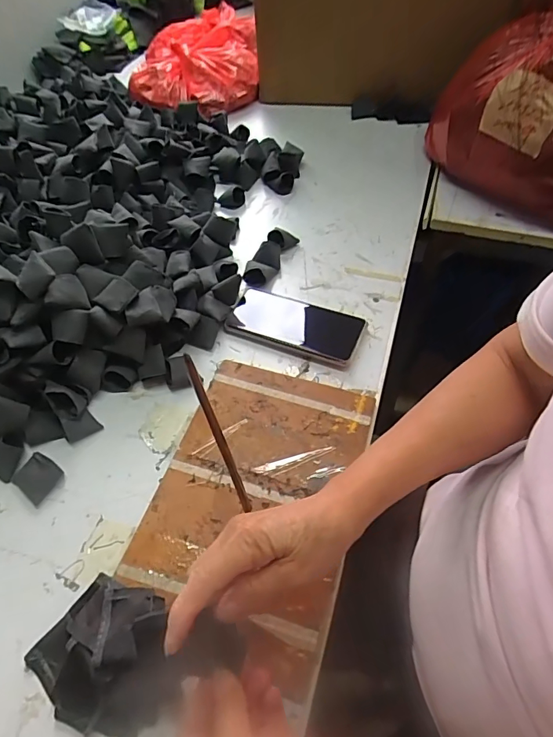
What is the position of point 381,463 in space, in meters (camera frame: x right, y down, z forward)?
(0.077, 0.069, 0.325)

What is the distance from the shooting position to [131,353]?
491 mm

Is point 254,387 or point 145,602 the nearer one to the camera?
point 145,602

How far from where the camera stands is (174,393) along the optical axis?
1.654ft

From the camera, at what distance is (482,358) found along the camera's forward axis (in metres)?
0.379

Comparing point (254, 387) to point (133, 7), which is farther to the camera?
point (133, 7)

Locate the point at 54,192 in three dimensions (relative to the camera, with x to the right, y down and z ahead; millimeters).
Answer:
(-325, -257, 652)

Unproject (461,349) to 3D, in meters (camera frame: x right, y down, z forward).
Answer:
(0.480, -0.049, 1.155)

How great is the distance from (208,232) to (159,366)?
21.6 centimetres

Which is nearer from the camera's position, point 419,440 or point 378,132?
point 419,440

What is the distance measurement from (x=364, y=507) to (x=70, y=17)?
1155 mm

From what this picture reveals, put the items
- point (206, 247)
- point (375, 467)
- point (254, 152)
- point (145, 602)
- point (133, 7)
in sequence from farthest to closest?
point (133, 7), point (254, 152), point (206, 247), point (145, 602), point (375, 467)

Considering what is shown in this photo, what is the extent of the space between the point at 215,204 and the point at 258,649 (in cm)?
59.7

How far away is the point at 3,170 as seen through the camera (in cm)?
59.3

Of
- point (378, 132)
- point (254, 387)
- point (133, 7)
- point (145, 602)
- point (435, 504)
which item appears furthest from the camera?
point (133, 7)

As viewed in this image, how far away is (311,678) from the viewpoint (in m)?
0.340

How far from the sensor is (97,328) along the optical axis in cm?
47.5

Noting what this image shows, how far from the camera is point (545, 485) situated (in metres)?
0.269

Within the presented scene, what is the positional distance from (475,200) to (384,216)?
0.466 ft

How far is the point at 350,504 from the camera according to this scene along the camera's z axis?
30.2 centimetres

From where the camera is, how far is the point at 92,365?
0.493m

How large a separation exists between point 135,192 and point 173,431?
38.9cm

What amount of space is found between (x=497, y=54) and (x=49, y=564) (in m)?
0.784
